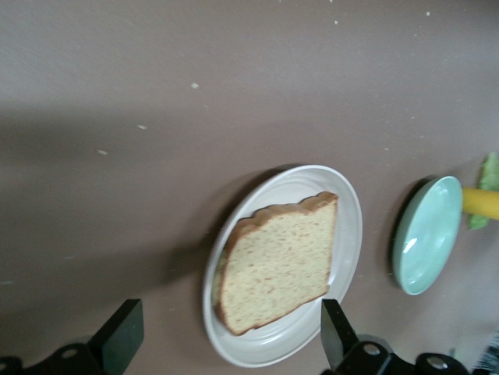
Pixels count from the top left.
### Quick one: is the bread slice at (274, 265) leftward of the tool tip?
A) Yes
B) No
B

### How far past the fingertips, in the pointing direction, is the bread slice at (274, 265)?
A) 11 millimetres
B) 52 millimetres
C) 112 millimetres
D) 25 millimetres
C

